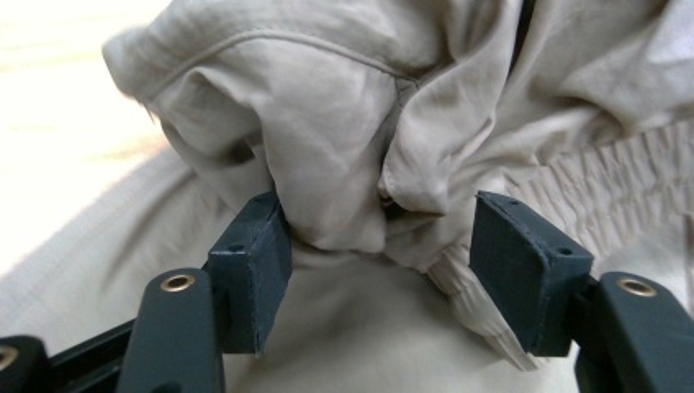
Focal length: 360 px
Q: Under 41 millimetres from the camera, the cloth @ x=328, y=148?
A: No
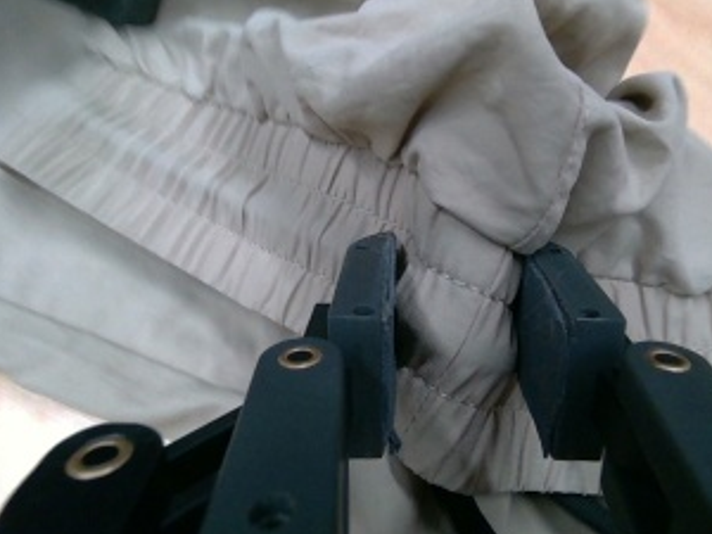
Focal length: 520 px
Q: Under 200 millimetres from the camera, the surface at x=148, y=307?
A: Yes
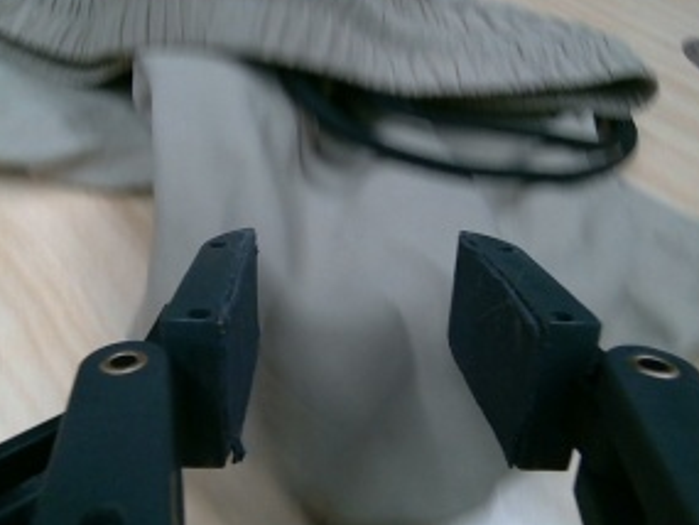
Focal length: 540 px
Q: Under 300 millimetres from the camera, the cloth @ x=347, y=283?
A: Yes
